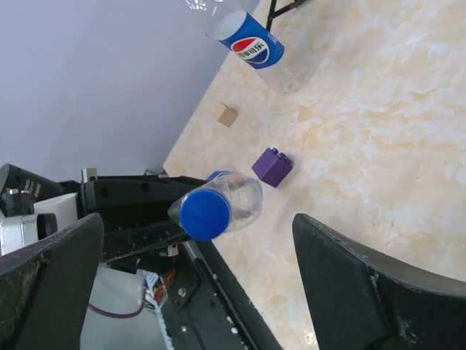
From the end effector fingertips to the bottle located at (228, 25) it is 13 inches.
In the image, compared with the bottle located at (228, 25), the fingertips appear lower.
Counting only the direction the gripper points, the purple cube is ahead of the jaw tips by 8 inches.
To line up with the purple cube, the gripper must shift right.
